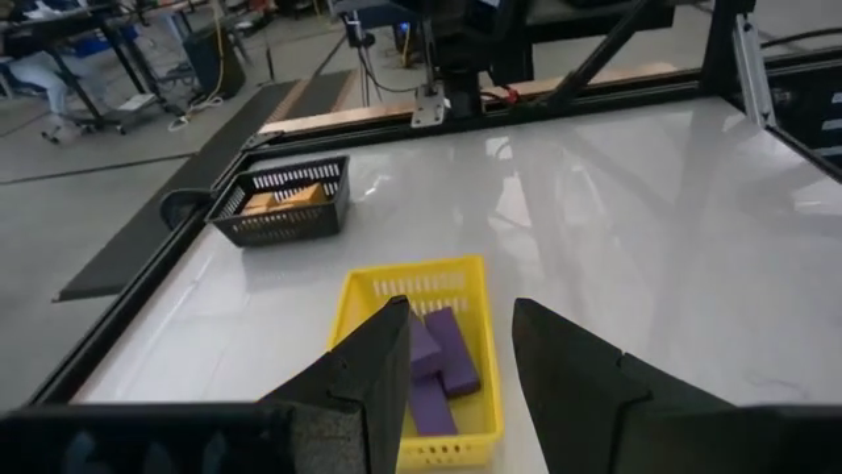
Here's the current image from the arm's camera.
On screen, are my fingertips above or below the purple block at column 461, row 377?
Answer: In the picture, the fingertips are above the purple block at column 461, row 377.
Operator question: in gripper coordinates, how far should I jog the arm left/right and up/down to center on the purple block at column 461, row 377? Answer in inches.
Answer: The sideways and vertical offset from the gripper's axis to the purple block at column 461, row 377 is 0.6 in to the right and 5.8 in down.
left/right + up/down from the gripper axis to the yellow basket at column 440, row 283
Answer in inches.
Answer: The gripper should go 0.1 in to the right and 4.2 in down.
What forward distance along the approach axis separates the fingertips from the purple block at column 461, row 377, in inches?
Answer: 6.5 in ahead.
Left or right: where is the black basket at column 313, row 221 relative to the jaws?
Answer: left
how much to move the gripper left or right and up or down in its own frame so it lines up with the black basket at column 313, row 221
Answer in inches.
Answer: The sideways and vertical offset from the gripper's axis to the black basket at column 313, row 221 is 5.8 in to the left and 3.9 in down.
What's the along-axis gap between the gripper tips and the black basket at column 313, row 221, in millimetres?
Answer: Still 399 mm.
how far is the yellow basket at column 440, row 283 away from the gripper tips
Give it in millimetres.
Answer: The yellow basket at column 440, row 283 is 264 mm away.
